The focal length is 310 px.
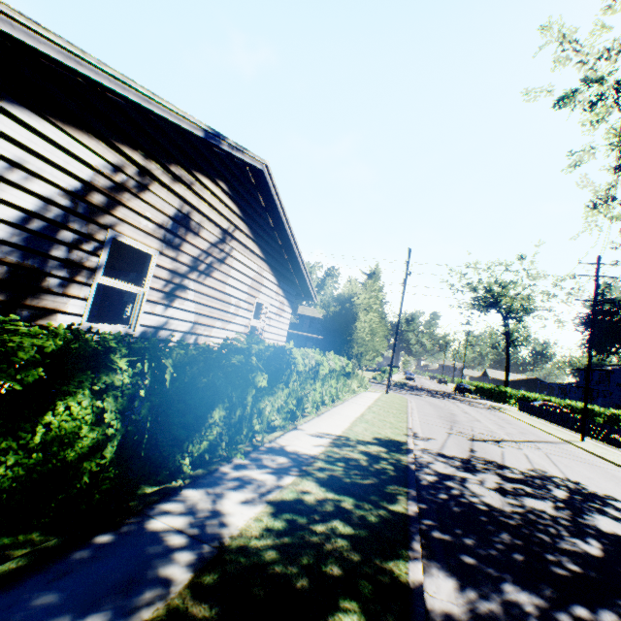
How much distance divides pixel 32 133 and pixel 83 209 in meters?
0.99

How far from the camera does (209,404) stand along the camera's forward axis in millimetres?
4984

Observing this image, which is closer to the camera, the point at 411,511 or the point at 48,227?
the point at 48,227

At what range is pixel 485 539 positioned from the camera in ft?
16.1

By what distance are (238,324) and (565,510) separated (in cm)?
887

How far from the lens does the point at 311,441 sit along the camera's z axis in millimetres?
7828

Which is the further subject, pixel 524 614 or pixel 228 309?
pixel 228 309

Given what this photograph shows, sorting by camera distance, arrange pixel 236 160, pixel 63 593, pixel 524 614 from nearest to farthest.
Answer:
pixel 63 593 → pixel 524 614 → pixel 236 160

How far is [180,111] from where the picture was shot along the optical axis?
199 inches

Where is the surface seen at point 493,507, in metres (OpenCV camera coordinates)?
(3.66, 3.95, 6.21)

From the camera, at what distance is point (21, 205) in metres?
3.78

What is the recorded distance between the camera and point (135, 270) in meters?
13.7

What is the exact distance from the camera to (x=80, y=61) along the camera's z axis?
12.1 feet

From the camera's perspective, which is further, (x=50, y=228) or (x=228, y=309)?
(x=228, y=309)

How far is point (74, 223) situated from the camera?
4.37 m

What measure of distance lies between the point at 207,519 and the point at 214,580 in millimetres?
985

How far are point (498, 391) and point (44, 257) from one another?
53805 millimetres

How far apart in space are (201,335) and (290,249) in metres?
4.75

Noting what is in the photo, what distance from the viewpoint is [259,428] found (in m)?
7.25

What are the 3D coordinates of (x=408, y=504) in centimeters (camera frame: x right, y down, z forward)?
(170, 334, 535)

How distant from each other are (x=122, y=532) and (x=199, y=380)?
1.84 metres

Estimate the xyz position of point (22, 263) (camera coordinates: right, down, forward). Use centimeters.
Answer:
(-359, -59, 388)

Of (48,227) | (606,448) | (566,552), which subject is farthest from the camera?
(606,448)
